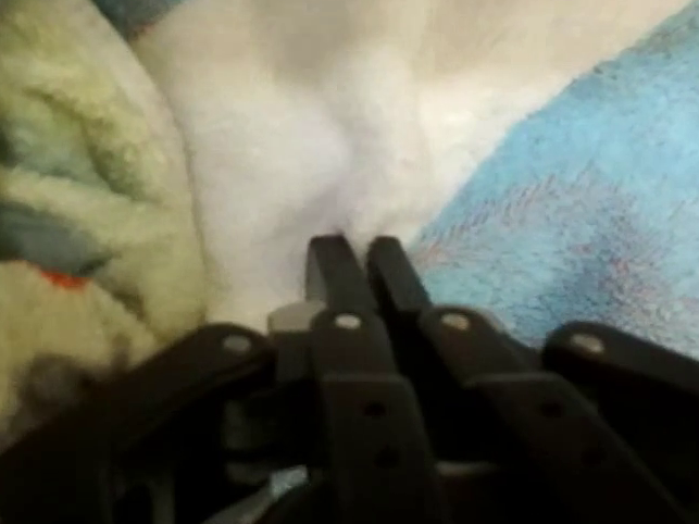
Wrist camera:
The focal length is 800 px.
1. From the camera's viewpoint, is the spot at pixel (39,42) closer in than the towel at (608,185)?
Yes.
2. If you measured straight from the spot at pixel (444,352) to the towel at (608,185) with a ruler, what would you get?
81mm.
3. How far off is the spot at pixel (656,146) from whoever took this picture?
198mm.
4. How far does the camera sit from the spot at pixel (247,270)?
166mm.
5. So which is further, the spot at pixel (499,411) or the spot at pixel (362,488)?
The spot at pixel (499,411).
6. Judging from the image, how far is the spot at pixel (656,146) from the spot at pixel (362,488)?
140mm.
7. What distance is the spot at pixel (444,352) from the camera at?
129mm.
8. Could you tell me how far apart the spot at pixel (673,353) and the spot at pixel (499,411) really are?
38mm.
